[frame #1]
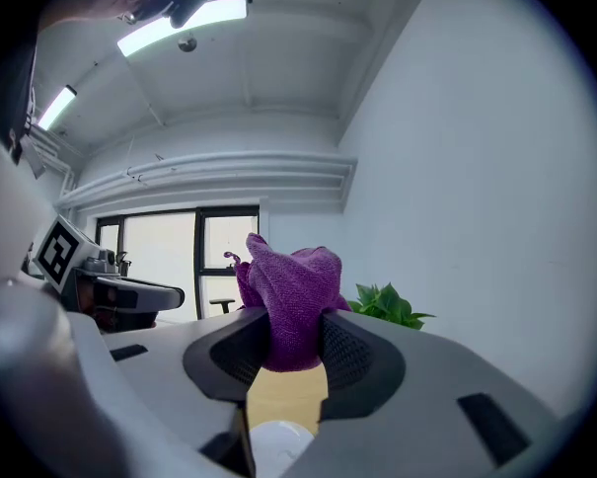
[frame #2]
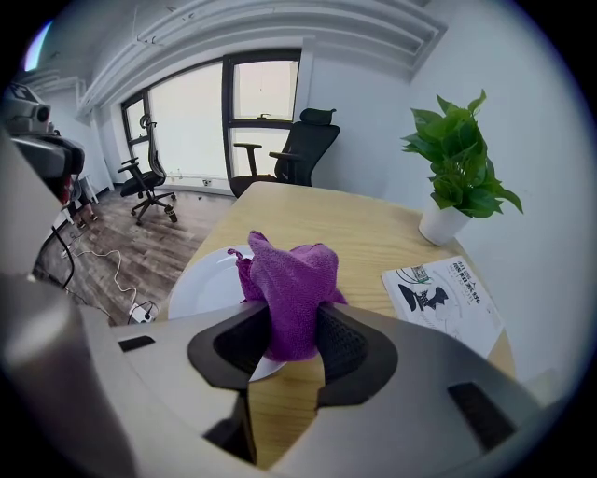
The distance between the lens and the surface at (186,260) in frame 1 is 1.84 meters.
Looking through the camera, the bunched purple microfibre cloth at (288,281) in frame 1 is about 0.09 meters away.
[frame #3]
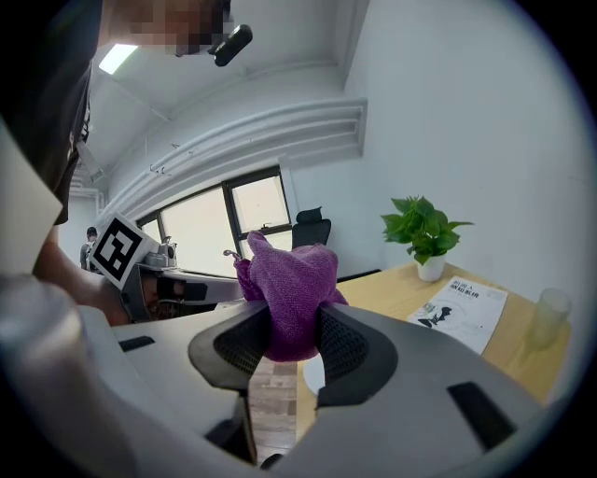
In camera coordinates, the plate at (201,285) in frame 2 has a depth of 0.15 meters.
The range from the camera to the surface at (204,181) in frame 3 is 1.81 meters.
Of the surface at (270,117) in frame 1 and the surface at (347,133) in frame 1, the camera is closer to the surface at (347,133) in frame 1.
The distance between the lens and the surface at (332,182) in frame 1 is 1.90 meters.
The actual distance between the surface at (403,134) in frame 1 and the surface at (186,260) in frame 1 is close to 2.76 meters.
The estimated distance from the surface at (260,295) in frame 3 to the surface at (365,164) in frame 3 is 1.96 meters.
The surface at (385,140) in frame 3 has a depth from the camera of 1.01 meters.
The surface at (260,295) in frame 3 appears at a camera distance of 0.09 meters.
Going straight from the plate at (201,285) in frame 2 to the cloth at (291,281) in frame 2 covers 0.13 meters.
